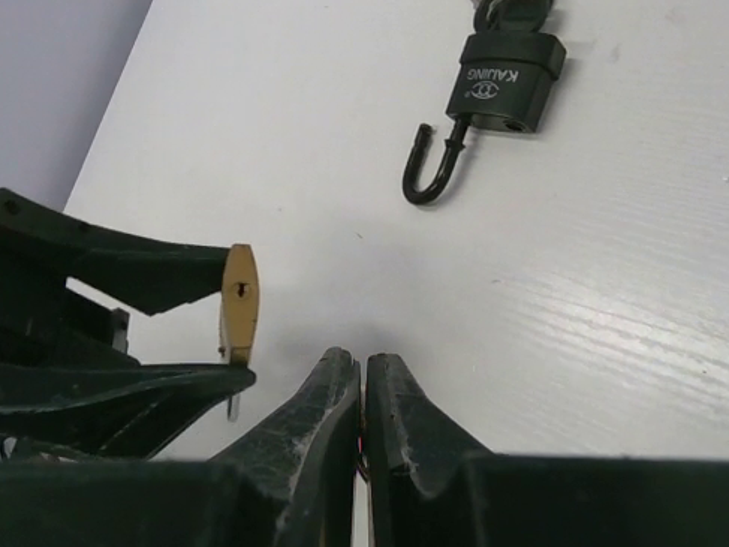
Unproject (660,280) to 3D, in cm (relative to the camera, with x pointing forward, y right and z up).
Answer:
(25.7, 13.1, -0.3)

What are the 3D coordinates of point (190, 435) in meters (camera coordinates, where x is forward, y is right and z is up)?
(0.439, -0.130, -0.121)

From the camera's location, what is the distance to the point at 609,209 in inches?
11.09

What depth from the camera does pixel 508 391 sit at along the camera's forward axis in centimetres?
28.7

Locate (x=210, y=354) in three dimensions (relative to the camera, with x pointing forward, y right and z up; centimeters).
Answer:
(45.2, -11.8, -6.2)

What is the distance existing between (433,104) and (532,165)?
0.091m

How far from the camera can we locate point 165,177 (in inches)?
22.99

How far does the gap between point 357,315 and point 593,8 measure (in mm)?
220

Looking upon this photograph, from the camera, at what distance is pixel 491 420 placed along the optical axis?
0.947 ft

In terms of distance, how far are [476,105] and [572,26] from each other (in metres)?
0.071

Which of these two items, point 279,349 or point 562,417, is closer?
point 562,417

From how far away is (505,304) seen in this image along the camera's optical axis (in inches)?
11.92

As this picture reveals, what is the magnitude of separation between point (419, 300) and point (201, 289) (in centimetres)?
12.1

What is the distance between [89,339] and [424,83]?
0.255m

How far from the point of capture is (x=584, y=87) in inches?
12.22

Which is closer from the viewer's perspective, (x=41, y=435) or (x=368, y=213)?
(x=41, y=435)

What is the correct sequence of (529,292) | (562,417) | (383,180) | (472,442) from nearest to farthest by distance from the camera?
(472,442) → (562,417) → (529,292) → (383,180)

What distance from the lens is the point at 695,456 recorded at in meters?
0.229

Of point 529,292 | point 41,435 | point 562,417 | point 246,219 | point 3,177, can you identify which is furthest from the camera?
point 3,177

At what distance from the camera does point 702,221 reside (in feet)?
0.830

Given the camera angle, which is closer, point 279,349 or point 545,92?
point 545,92

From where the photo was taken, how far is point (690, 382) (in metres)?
0.237

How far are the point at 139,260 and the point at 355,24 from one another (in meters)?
0.271
